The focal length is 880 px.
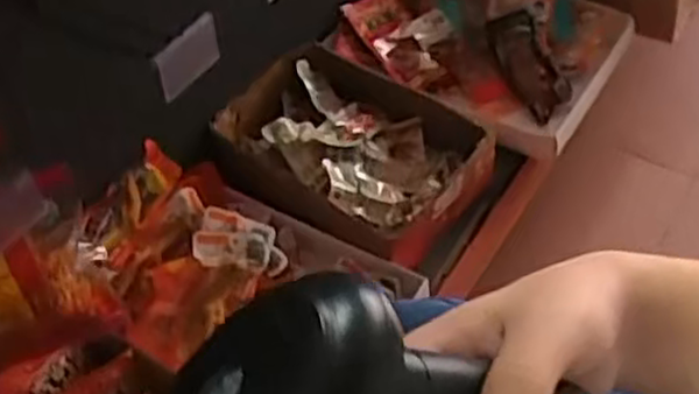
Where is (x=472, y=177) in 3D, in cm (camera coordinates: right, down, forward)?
(14.7, -2.3, 104.9)

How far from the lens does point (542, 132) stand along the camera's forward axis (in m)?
1.111

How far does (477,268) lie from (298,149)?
0.970 feet

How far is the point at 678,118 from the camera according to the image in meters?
1.354

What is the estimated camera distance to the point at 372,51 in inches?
47.15

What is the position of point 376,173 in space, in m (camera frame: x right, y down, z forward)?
(0.032, -0.028, 1.034)

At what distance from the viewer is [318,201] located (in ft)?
3.302

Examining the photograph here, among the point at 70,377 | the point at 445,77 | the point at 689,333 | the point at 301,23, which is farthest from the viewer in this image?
the point at 301,23

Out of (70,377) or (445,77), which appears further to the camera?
(445,77)

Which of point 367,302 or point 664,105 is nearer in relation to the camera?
point 367,302

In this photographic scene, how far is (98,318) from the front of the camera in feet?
2.345

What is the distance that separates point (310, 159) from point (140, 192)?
197mm

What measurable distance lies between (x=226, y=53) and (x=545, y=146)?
1.605 ft

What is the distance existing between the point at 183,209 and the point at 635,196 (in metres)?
0.698

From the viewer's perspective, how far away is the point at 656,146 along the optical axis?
1.337 metres

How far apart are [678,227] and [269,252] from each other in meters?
0.714

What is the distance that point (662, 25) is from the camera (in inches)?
47.45

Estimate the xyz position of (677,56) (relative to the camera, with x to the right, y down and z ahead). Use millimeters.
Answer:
(514, -220, 1374)

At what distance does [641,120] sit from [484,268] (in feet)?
1.279

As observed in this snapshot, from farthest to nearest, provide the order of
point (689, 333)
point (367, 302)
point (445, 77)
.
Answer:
point (445, 77), point (689, 333), point (367, 302)

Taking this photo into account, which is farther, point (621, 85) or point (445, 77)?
point (621, 85)

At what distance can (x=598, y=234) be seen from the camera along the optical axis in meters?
1.307

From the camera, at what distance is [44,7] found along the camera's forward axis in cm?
69.8
